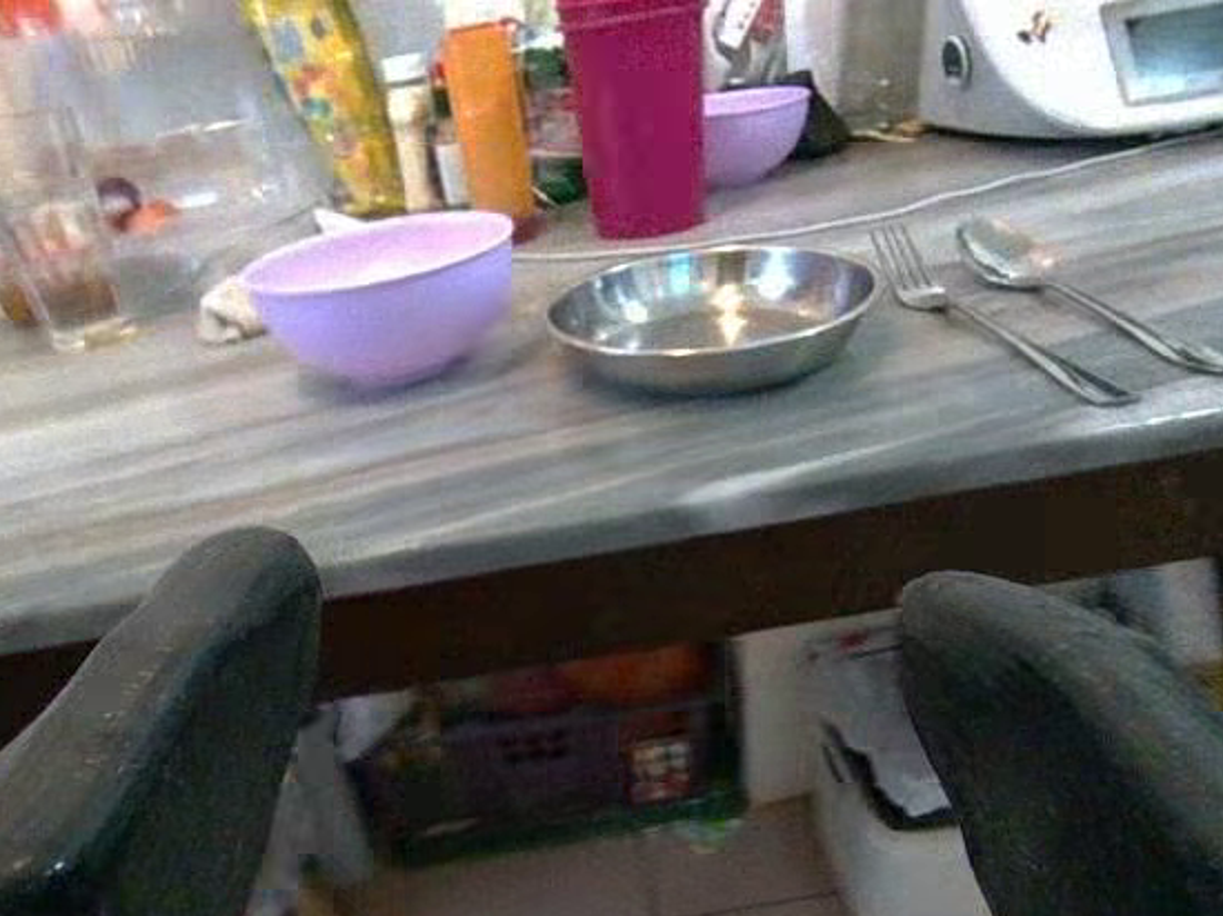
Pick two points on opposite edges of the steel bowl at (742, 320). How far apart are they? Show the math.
Physical span ≈ 14.5 cm
Opposite edges: (550, 320), (857, 320)
Span in the image = 857 - 550 = 307 px
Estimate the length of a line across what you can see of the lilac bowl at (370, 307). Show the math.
Physical span ≈ 12.2 cm
Opposite edges: (269, 332), (509, 274)
Span in the image = √((509 - 269)² + (332 - 274)²) = 247 px
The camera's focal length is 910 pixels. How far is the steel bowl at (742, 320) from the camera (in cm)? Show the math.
Depth = focal length × physical span / span in the image = 910 × 14.5 / 307 = 43.0 cm
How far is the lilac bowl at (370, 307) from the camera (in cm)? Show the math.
Depth = focal length × physical span / span in the image = 910 × 12.2 / 247 = 44.9 cm
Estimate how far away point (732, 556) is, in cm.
34.9
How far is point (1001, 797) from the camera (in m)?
0.082
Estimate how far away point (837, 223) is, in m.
0.611
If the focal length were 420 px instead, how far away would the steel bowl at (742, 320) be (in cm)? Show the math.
Depth = focal length × physical span / span in the image = 420 × 14.5 / 307 = 19.8 cm
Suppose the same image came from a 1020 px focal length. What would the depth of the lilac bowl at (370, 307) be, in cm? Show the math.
Depth = focal length × physical span / span in the image = 1020 × 12.2 / 247 = 50.4 cm
